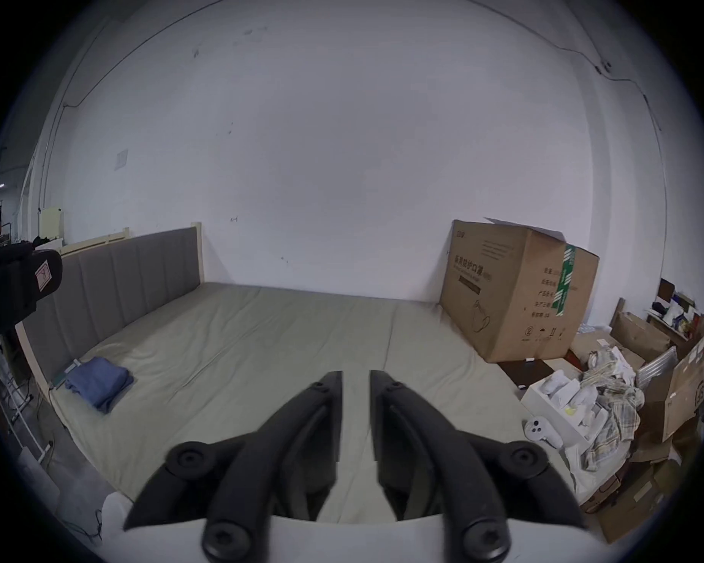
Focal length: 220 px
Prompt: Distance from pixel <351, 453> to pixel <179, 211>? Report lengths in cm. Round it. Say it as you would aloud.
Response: one hundred fifty-nine centimetres

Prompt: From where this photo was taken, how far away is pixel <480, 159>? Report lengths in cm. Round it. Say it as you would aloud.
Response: ninety-six centimetres

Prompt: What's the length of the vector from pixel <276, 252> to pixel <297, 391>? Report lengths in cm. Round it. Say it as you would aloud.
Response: eighty-five centimetres

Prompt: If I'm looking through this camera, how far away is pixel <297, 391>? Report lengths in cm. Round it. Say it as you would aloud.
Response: forty-nine centimetres

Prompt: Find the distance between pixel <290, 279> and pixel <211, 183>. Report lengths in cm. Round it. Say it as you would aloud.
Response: seventy-eight centimetres

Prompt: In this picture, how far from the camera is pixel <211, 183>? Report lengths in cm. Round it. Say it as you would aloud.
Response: one hundred four centimetres

